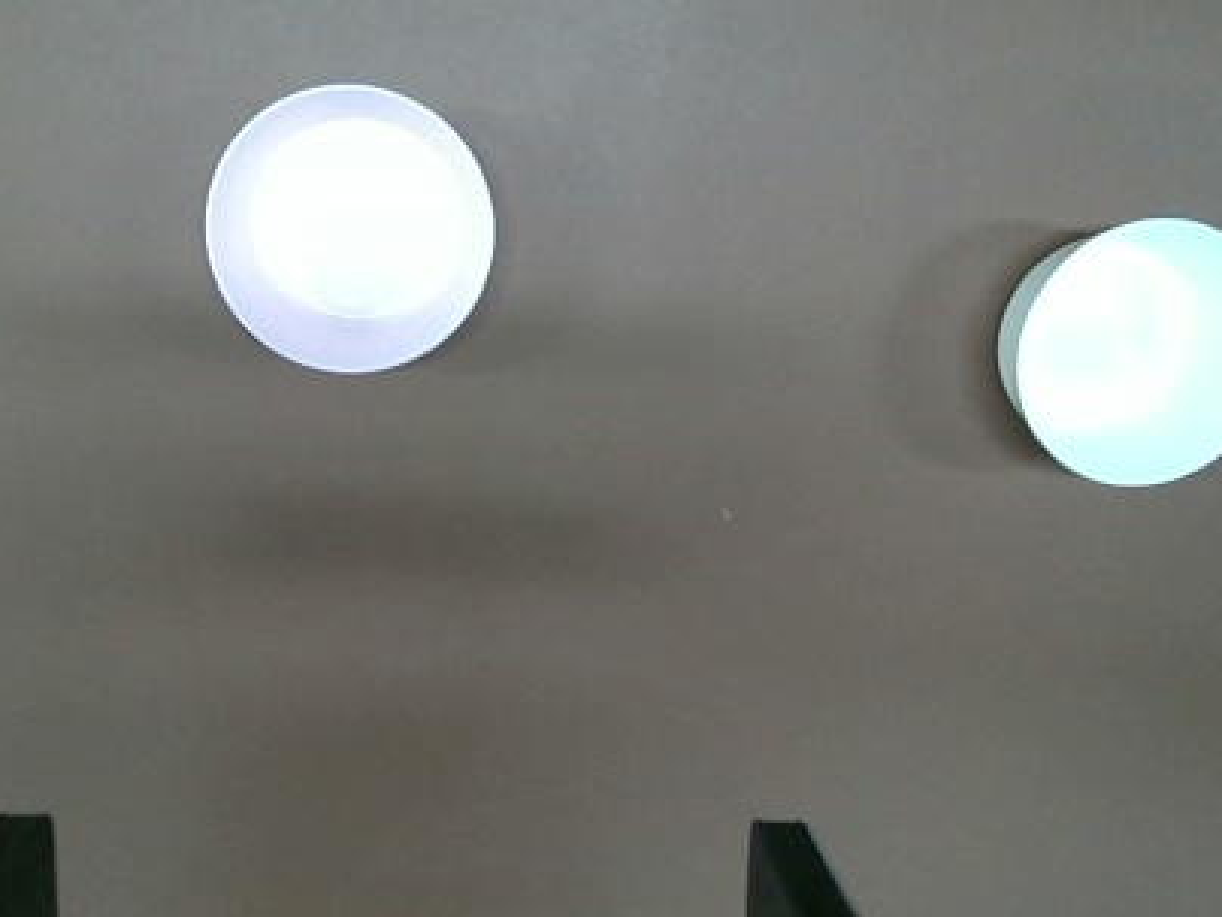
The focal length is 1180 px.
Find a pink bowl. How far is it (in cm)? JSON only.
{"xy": [352, 228], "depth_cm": 53.7}
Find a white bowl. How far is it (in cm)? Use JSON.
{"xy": [1144, 349], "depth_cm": 54.3}
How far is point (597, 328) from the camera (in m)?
0.552
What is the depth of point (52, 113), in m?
0.523
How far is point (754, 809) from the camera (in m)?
0.606
